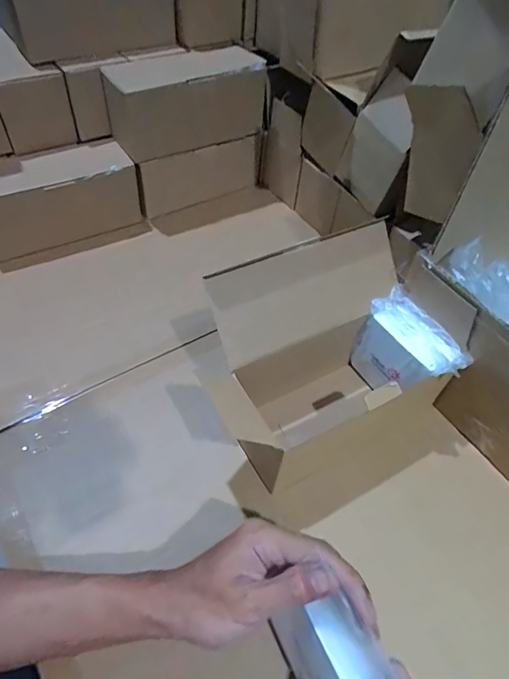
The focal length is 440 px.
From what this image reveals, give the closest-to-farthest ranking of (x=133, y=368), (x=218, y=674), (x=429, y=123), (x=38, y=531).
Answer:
(x=218, y=674), (x=38, y=531), (x=429, y=123), (x=133, y=368)

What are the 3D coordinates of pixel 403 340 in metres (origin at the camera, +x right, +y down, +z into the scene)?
(0.151, 0.000, 0.452)

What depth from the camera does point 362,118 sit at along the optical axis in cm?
54.4

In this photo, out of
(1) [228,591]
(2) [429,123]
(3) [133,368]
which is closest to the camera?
(1) [228,591]

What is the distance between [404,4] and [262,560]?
65.0 cm

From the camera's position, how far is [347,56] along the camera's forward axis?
0.578 m

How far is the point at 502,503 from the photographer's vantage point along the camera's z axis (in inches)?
17.53

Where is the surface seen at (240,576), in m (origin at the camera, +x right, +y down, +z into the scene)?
(-0.009, 0.155, 0.291)

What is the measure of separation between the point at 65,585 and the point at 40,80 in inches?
24.05

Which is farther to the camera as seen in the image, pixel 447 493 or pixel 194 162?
pixel 194 162

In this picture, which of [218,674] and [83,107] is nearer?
[218,674]

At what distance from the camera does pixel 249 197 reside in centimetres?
79.6

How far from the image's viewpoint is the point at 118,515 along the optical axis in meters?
0.421

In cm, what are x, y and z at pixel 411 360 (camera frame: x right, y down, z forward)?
(16.0, 2.1, 45.7)

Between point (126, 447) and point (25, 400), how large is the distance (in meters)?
0.123

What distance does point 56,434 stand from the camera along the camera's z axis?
45.7cm

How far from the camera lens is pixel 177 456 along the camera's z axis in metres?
0.463

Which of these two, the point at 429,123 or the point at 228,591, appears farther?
the point at 429,123

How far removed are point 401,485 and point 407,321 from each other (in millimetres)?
166

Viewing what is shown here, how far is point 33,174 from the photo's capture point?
1.871 ft

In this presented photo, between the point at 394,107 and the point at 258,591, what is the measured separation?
21.07 inches

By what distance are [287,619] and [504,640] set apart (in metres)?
0.193

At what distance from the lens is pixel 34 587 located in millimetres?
305
